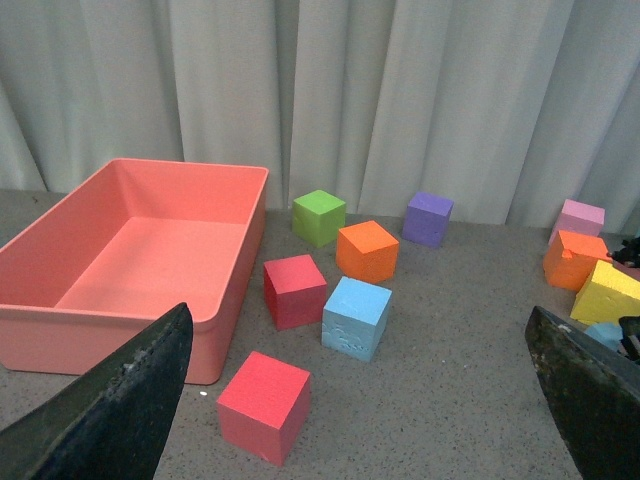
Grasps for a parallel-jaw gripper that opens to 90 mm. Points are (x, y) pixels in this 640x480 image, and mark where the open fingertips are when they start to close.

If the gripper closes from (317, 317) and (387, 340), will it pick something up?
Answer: Yes

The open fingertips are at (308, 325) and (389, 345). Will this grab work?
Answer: Yes

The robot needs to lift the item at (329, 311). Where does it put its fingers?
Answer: [[321, 315], [385, 334]]

